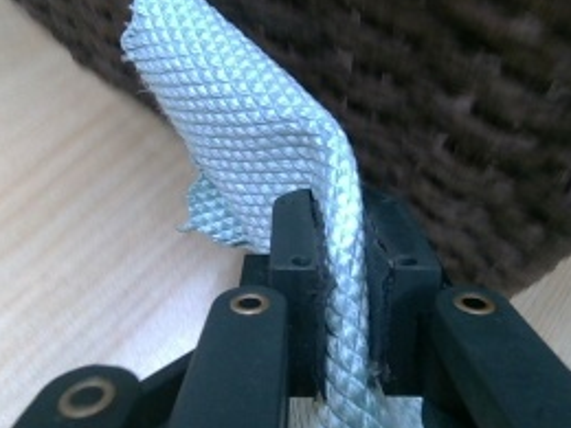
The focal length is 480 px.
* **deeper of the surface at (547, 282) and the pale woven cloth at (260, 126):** the surface at (547, 282)
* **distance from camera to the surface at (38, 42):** 0.210 m
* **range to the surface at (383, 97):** 0.111 m
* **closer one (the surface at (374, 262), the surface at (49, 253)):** the surface at (374, 262)
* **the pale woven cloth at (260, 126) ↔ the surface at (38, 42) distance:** 0.158 m
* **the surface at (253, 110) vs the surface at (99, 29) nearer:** the surface at (253, 110)
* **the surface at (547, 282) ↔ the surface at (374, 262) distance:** 0.108 m
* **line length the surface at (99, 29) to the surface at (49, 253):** 0.084 m
